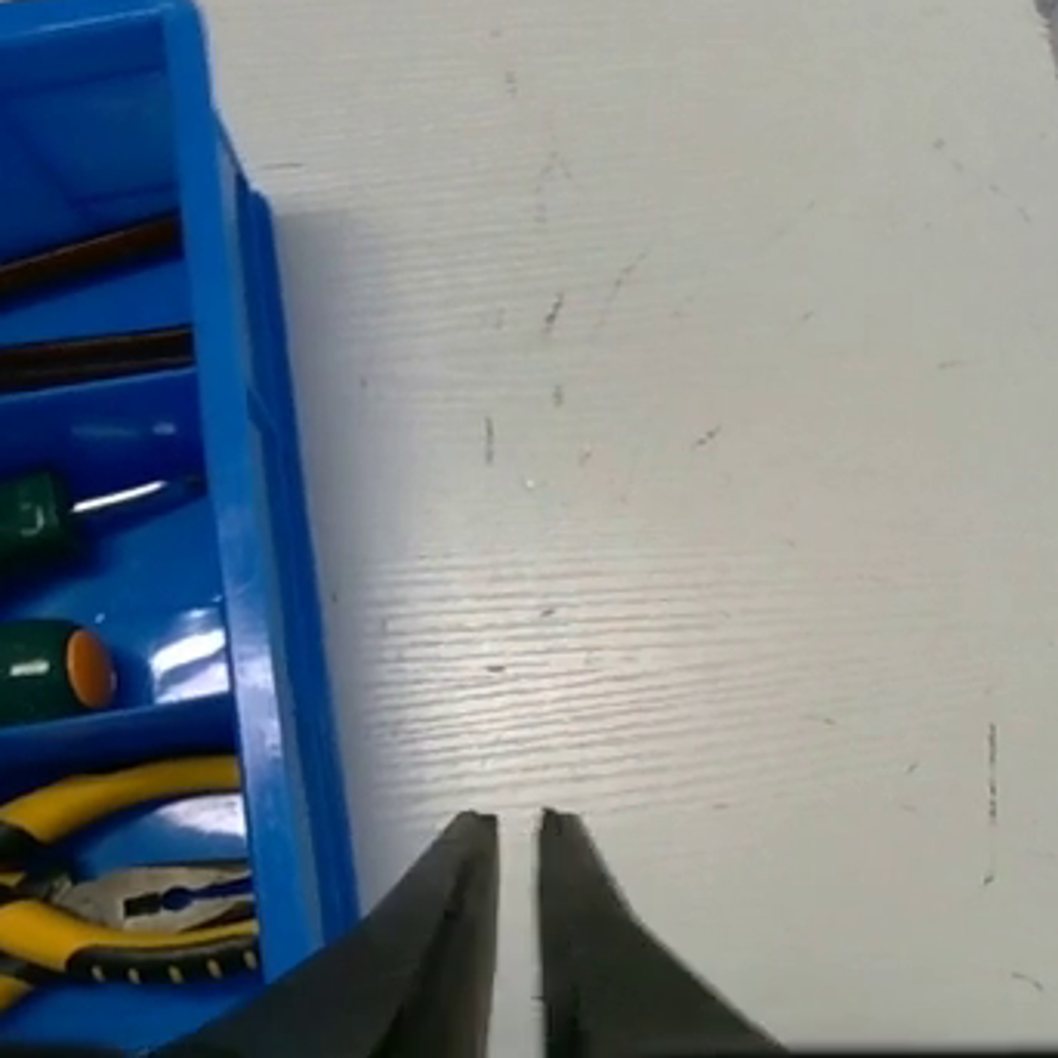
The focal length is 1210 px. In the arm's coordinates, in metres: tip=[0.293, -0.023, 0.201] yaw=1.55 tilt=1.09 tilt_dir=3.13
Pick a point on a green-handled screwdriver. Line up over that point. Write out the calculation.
Green-handled screwdriver: at (23, 670)
Where the gripper would land: (557, 900)
Error right in the picture ~ -0.136 m
Error up in the picture ~ 0.055 m
Picture right, in the arm's axes = (cos(yaw), sin(yaw)) = (cos(1.55), sin(1.55)) = (0.021, 1.000)
Picture up, in the arm's axes = (-sin(yaw), cos(yaw)) = (-1.000, 0.021)
Move = error right * picture right + error up * picture up = -0.136 * (0.021, 1.000) + 0.055 * (-1.000, 0.021) = (-0.058, -0.135) m
Target = tip + move = (0.293, -0.023) + (-0.058, -0.135) = (0.235, -0.158) m
Distance to move = sqrt((-0.058)**2 + (-0.135)**2) = 0.147 m
Already lined up (within 0.02 m)? 0.147 >= 0.02, so no
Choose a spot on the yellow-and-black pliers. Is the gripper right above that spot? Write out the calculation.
Yellow-and-black pliers: at (174, 920)
Where the gripper would land: (557, 900)
Error right in the picture ~ -0.100 m
Error up in the picture ~ -0.007 m
Picture right, in the arm's axes = (cos(yaw), sin(yaw)) = (cos(1.55), sin(1.55)) = (0.021, 1.000)
Picture up, in the arm's axes = (-sin(yaw), cos(yaw)) = (-1.000, 0.021)
Move = error right * picture right + error up * picture up = -0.100 * (0.021, 1.000) + (-0.007) * (-1.000, 0.021) = (0.005, -0.100) m
Target = tip + move = (0.293, -0.023) + (0.005, -0.100) = (0.298, -0.123) m
Distance to move = sqrt(0.005**2 + (-0.100)**2) = 0.100 m
Lined up (within 0.02 m)? 0.100 >= 0.02, so no
